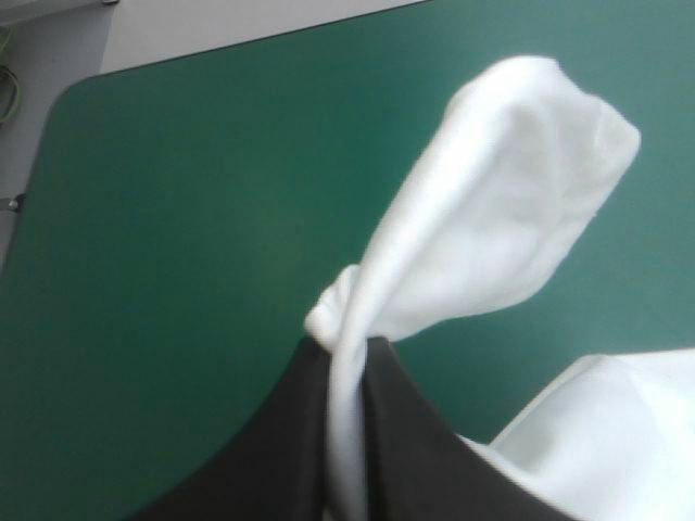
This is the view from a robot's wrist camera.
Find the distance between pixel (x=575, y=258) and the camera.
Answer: ~270 mm
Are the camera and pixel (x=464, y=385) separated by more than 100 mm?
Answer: yes
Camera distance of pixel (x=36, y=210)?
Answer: ~396 mm
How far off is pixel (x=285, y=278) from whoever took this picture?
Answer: ~311 mm
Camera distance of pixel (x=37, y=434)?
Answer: ~309 mm
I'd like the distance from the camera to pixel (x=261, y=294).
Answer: ~311 mm
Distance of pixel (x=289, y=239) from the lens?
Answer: ~323 mm
